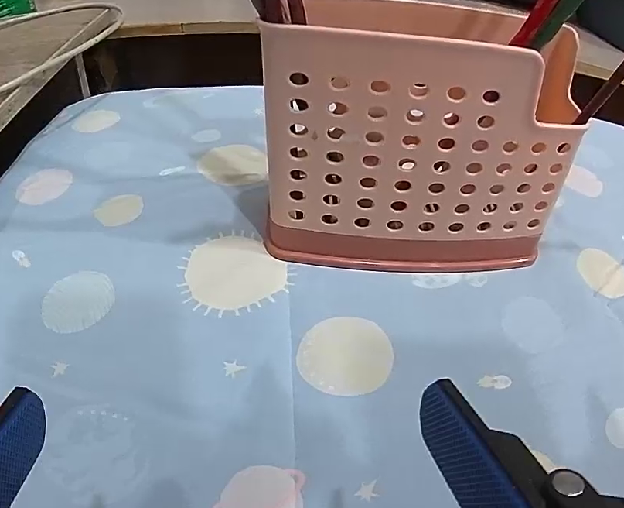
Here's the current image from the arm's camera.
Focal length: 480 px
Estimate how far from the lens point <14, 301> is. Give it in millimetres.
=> about 250mm
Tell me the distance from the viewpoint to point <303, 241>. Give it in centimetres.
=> about 28.4cm
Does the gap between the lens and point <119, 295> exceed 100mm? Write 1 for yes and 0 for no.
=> 1
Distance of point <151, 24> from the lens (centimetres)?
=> about 50.4cm
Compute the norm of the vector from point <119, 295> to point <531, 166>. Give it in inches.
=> about 9.8in
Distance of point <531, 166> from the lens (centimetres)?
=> about 24.8cm
